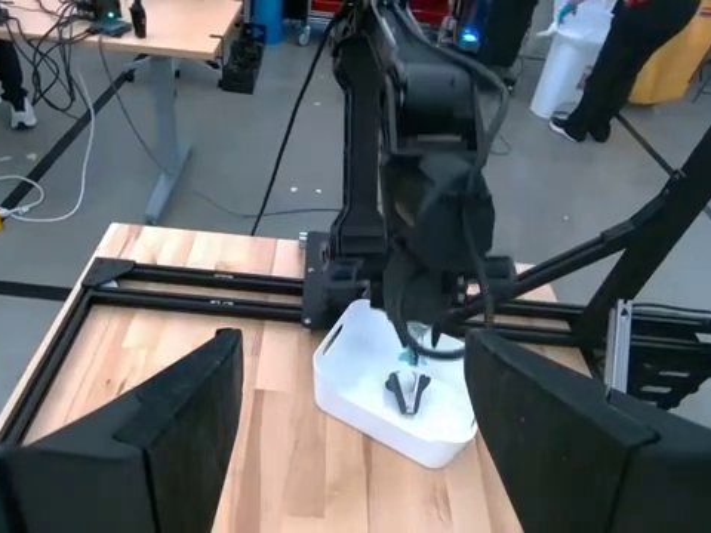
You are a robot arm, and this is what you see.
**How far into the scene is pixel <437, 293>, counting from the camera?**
around 40.4 cm

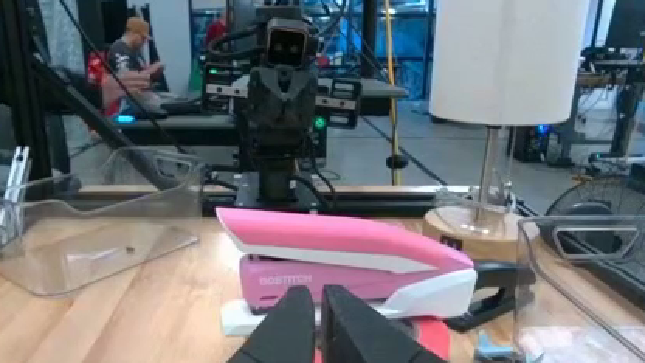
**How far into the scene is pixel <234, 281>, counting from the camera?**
around 54.9 cm

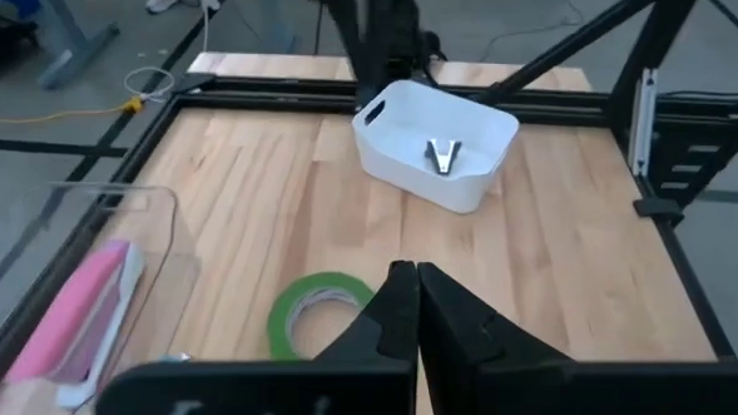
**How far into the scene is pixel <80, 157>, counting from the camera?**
around 197.3 cm

